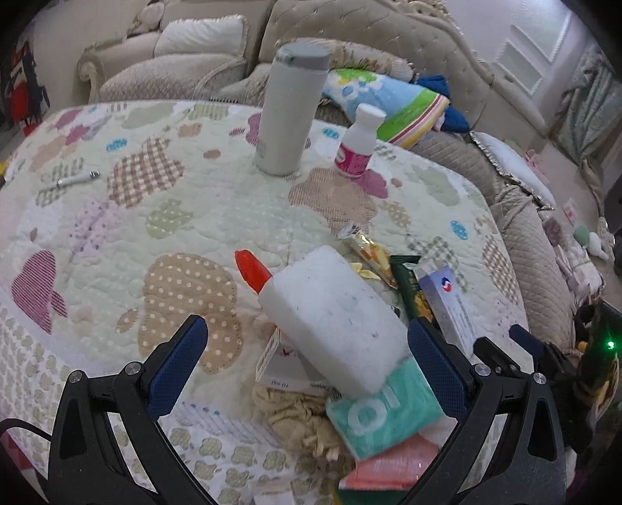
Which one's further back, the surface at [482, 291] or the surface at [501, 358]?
surface at [482, 291]
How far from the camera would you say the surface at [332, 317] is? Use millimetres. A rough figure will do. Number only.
127
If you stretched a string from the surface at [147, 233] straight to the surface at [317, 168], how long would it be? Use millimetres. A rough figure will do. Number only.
245
